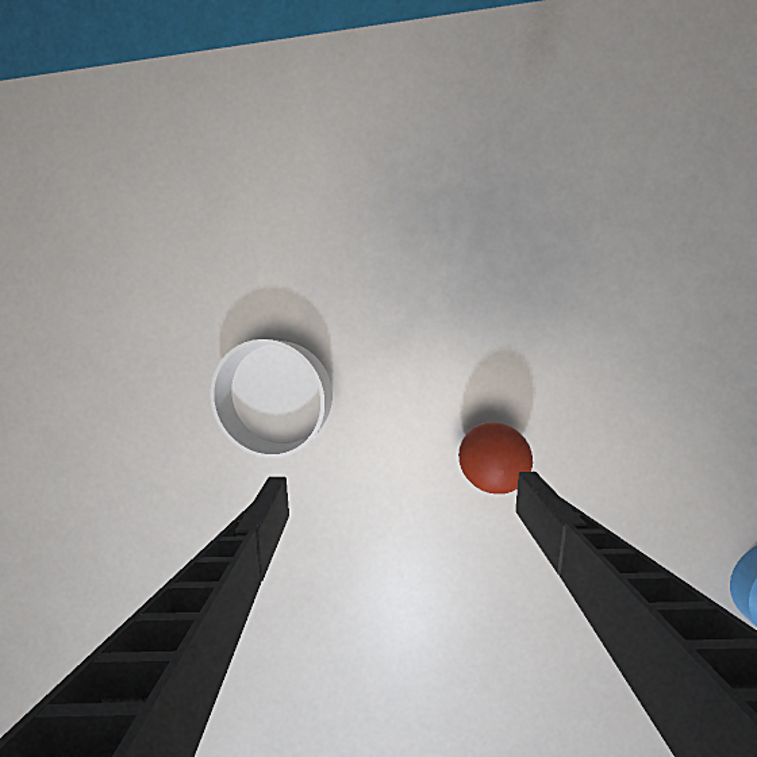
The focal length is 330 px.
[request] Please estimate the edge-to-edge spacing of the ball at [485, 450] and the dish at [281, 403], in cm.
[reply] About 12 centimetres
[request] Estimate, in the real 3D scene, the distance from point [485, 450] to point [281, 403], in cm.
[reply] About 19 centimetres
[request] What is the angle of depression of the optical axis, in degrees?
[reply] About 78 degrees
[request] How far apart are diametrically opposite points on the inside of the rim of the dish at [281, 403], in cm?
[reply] About 10 centimetres
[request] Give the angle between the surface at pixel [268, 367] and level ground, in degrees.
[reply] About 0 degrees
